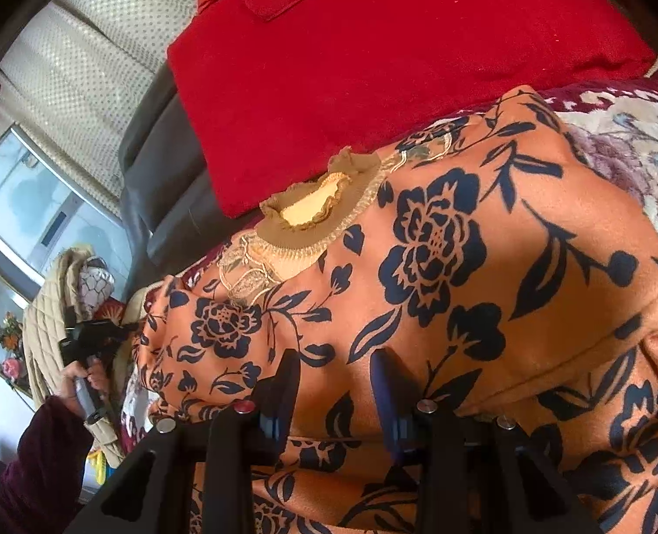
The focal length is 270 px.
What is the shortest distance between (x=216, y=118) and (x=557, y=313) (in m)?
0.553

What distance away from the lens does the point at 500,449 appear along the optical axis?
4.9 cm

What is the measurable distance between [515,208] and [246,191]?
445mm

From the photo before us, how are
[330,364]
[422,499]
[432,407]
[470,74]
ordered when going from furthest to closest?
[470,74] → [330,364] → [432,407] → [422,499]

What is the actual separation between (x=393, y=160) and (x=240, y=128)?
0.326 m

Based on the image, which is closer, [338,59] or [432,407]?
[432,407]

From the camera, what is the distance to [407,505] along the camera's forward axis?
59 millimetres

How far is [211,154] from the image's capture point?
457 millimetres

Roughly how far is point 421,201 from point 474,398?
101mm

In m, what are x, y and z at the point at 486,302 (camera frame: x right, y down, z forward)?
(0.059, 0.013, 0.088)

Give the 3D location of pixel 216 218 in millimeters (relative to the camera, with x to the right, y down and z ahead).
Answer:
(-229, -101, 513)

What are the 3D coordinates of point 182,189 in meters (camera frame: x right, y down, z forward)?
(-0.362, -0.198, 0.579)

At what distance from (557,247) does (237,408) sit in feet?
0.395

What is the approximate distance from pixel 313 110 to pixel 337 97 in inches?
1.70

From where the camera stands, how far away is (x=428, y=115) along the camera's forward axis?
0.292 metres

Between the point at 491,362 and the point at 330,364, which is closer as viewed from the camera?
the point at 491,362

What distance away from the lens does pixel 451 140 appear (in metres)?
0.174

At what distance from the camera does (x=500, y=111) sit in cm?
12.5

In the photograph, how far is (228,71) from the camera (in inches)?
14.93

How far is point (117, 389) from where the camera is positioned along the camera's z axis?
0.522 metres

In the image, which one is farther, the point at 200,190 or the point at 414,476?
the point at 200,190

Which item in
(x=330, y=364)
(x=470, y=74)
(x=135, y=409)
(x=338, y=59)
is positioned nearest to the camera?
(x=330, y=364)

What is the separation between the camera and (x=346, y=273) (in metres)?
0.175
